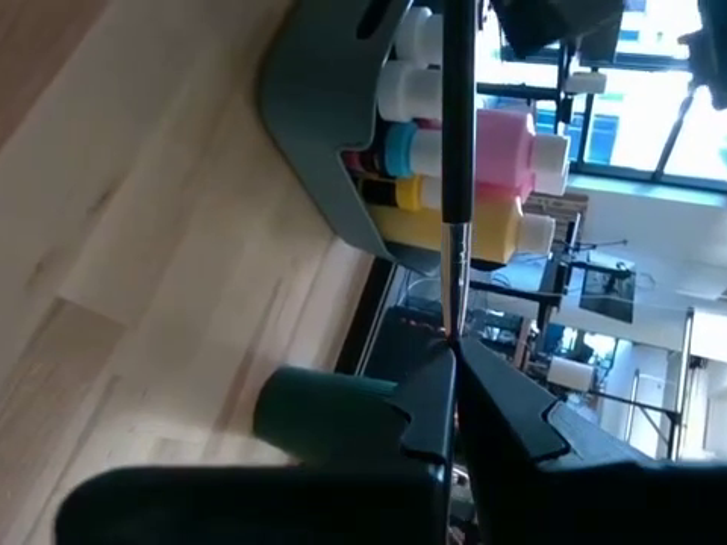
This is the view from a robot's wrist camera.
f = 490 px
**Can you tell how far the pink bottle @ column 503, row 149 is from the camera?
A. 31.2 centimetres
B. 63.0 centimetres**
A

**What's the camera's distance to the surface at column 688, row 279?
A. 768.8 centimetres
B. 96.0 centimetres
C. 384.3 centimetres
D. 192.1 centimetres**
C

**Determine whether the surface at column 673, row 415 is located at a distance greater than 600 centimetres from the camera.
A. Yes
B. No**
B

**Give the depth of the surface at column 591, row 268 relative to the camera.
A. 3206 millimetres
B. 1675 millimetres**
A

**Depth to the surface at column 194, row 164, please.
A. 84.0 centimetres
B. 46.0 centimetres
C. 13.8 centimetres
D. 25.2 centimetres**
D

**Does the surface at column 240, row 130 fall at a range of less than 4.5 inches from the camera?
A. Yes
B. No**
B

